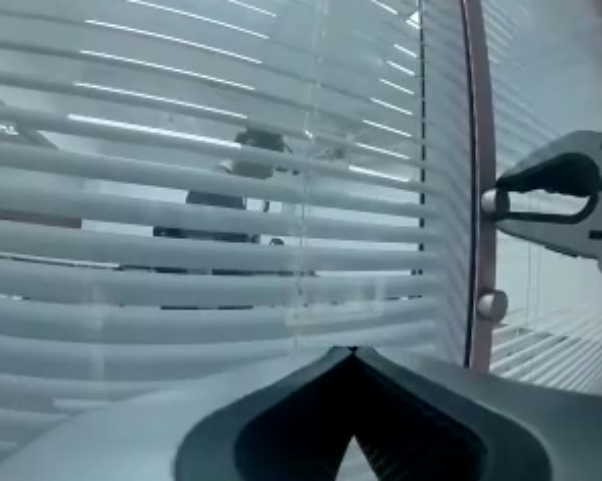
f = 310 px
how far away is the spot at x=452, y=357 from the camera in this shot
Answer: 25.5 centimetres
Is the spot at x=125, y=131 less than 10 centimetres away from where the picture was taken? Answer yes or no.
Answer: no
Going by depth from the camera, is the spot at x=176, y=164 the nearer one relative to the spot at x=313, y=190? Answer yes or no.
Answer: yes
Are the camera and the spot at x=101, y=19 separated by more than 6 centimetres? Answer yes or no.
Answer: yes
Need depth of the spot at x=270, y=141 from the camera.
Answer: 19.4 centimetres
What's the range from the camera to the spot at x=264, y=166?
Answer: 19.1 centimetres
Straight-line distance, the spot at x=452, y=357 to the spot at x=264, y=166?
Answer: 23.3 centimetres
